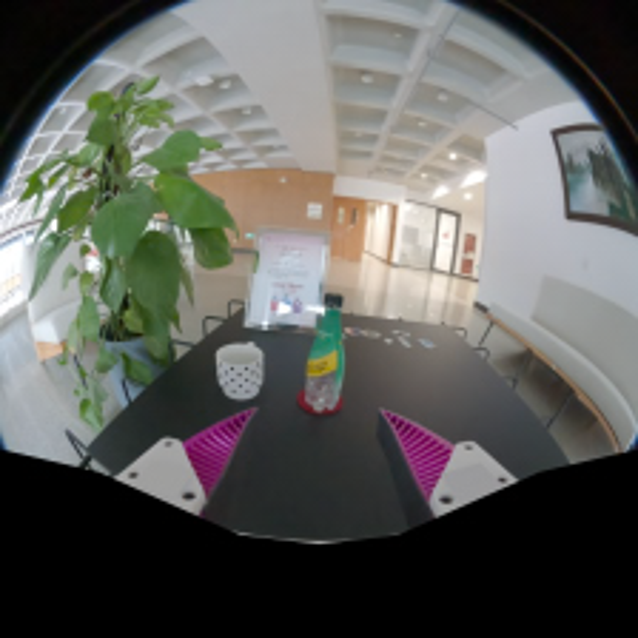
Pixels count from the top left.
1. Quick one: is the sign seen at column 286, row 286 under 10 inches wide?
Yes.
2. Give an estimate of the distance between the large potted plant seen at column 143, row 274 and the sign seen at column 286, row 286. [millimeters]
434 millimeters.
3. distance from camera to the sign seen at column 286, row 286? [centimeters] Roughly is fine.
78 centimeters.
